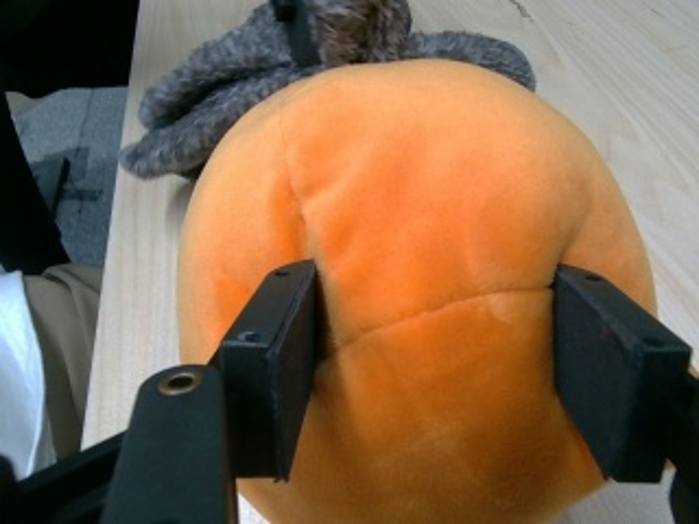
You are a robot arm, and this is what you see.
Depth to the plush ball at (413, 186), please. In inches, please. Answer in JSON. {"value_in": 3.4}
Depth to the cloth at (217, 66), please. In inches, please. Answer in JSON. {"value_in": 6.8}
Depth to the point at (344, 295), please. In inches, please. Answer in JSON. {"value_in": 3.4}
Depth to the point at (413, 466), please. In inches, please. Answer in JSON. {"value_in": 3.3}
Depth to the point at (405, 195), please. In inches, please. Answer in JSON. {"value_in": 3.4}
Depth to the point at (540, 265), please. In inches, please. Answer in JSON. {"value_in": 3.3}
